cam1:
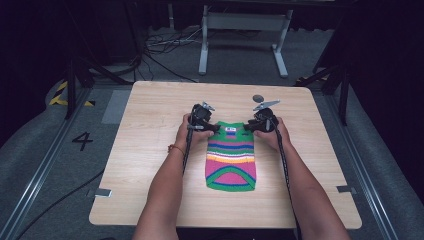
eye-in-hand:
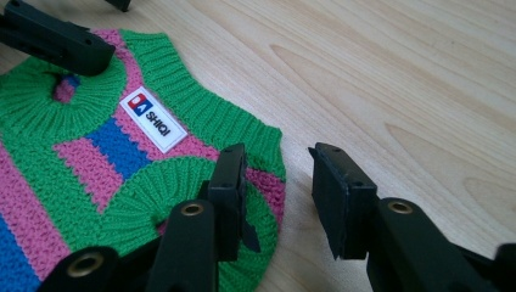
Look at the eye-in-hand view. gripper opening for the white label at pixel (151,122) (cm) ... 1.5
